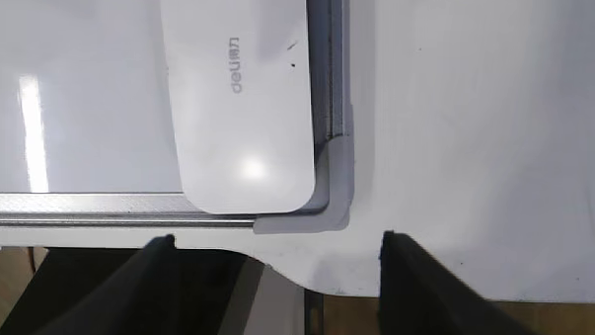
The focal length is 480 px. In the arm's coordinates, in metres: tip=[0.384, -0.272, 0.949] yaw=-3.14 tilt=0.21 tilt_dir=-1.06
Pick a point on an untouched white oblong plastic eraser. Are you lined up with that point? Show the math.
Untouched white oblong plastic eraser: pixel (241, 76)
Spot straight below the gripper: (295, 171)
Gap right in the image ≈ -0.023 m
Gap up in the image ≈ 0.041 m
Image right, in the arm's axes = (cos(yaw), sin(yaw)) = (cos(-3.14), sin(-3.14)) = (-1.000, -0.002)
Image up, in the arm's axes = (-sin(yaw), cos(yaw)) = (0.002, -1.000)
Move = gap right × image right + gap up × image up = -0.023 × (-1.000, -0.002) + 0.041 × (0.002, -1.000) = (0.023, -0.041) m
Target = tip + move = (0.384, -0.272) + (0.023, -0.041) = (0.407, -0.313) m
Distance to move = √(0.023² + (-0.041)²) = 0.047 m
Lined up (within 0.02 m)? 0.047 ≥ 0.02, so no
